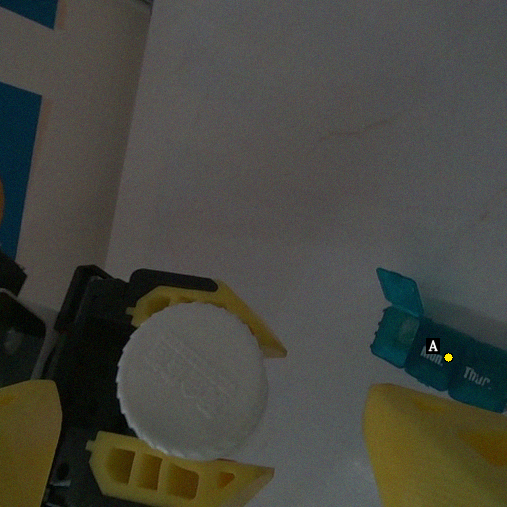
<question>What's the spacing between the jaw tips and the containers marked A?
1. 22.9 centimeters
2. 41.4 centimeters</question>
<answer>1.</answer>
